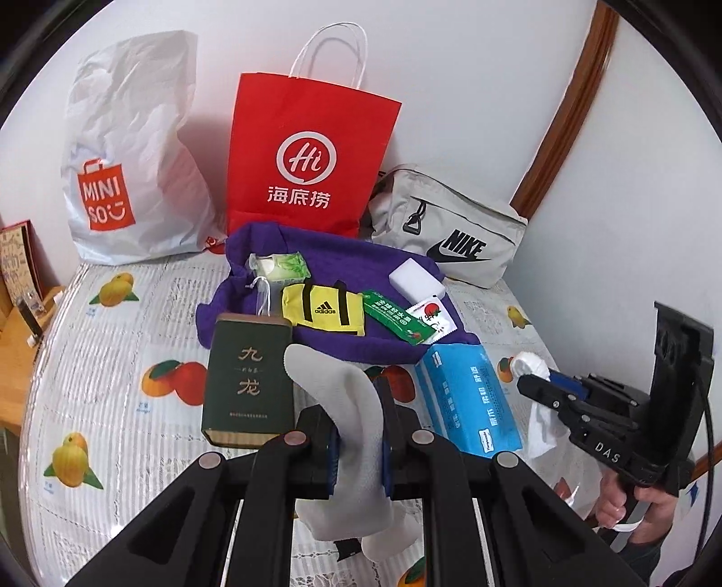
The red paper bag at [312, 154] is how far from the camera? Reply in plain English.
13.5 inches or so.
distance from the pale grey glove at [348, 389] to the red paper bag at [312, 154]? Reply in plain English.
About 14.1 inches apart.
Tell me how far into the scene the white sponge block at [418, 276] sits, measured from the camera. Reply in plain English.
That's 16.7 inches.
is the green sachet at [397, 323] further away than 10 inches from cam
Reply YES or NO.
YES
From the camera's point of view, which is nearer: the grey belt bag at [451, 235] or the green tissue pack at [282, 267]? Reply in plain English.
The green tissue pack is nearer.
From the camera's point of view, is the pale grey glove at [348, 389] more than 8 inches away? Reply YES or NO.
NO
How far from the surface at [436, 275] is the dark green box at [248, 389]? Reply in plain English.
My estimate is 14.2 inches.
